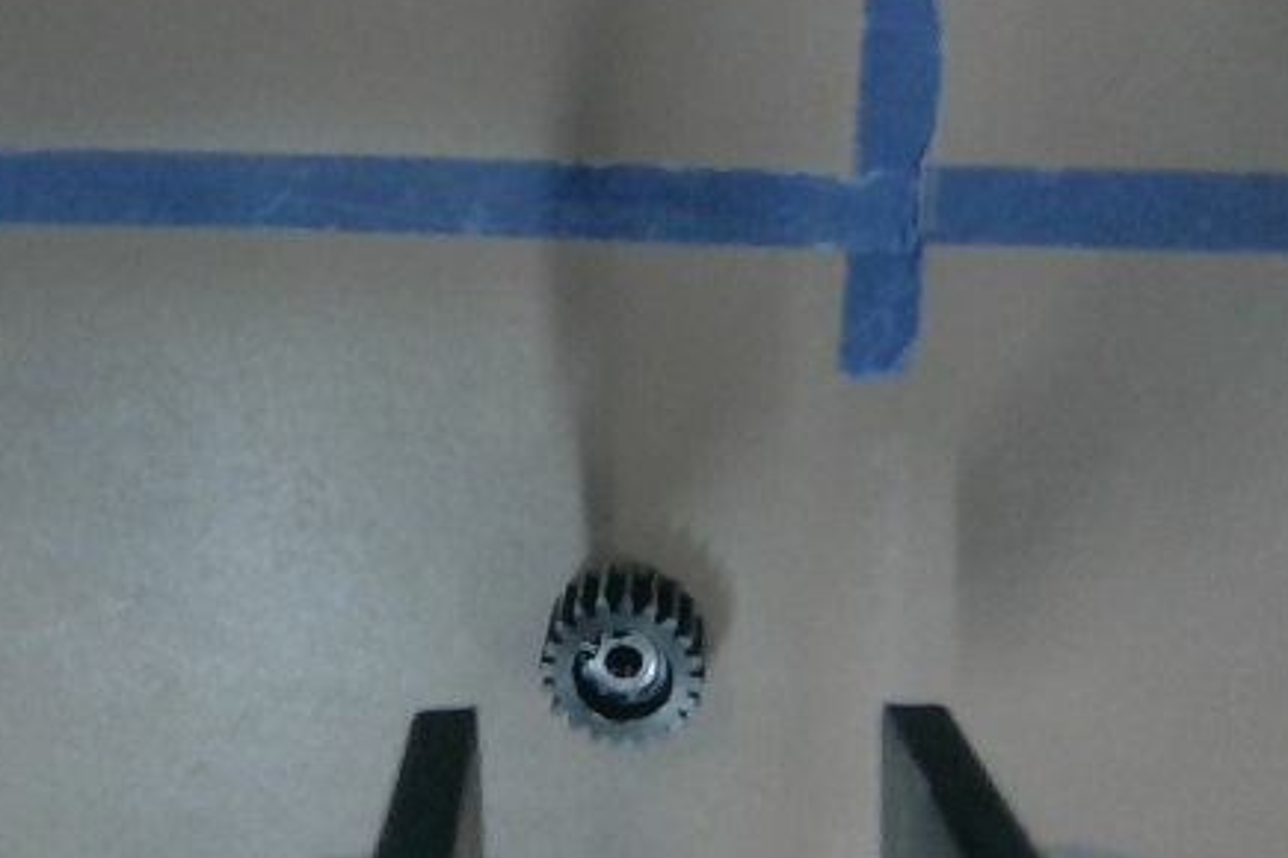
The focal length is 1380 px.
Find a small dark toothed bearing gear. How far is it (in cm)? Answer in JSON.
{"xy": [620, 661], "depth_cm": 18.6}
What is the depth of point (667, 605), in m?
0.183
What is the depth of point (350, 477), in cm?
18.7
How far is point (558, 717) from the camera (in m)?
0.193
